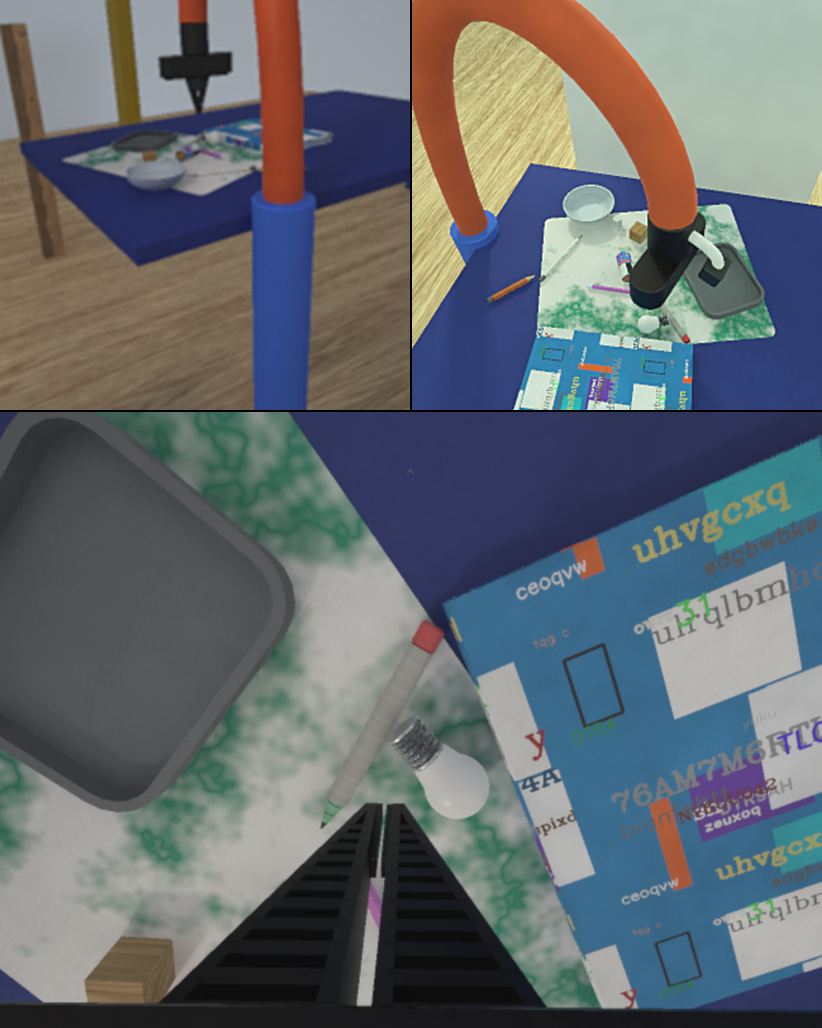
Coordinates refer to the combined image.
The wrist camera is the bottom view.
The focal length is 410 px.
- How far must the end effector move forward until its tips are level with the block? I need it in inches. Roughly is fine.
= 2
- Horizontally speaking, is the bulb right of the tool tip?
= Yep
- Left or right: which way must the jaws travel to line up with the book?
= right
- Please report the distance between the lens and the book. I need it in inches. Roughly is fine.
= 7
- Shift needed to aim at the tray, excluding any forward motion? I need it in inches. Roughly is fine.
= 4 left, then 2 up
- do i go right to grab the block?
= Nope
